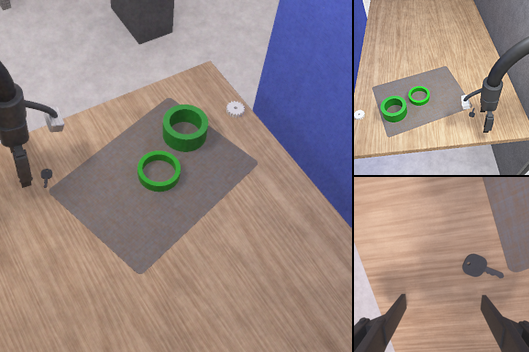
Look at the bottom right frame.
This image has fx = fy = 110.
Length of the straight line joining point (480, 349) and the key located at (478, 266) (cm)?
13.9 centimeters.
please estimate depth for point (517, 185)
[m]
0.102 meters.
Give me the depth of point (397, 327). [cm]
16.2 centimeters.
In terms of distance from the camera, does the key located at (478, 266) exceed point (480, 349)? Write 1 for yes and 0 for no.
0
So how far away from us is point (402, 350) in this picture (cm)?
17.7 centimeters.
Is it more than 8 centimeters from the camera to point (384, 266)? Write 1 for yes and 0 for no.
1
